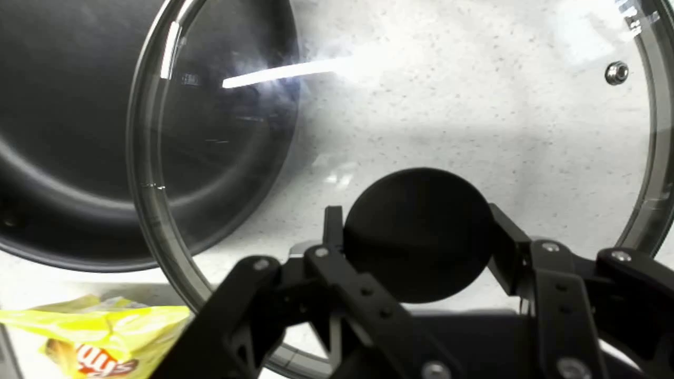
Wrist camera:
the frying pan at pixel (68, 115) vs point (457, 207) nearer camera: point (457, 207)
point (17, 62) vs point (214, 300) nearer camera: point (214, 300)
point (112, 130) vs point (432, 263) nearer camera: point (432, 263)
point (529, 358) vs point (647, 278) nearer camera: point (529, 358)
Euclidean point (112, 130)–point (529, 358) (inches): 12.3
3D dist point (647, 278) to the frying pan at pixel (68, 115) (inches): 13.8
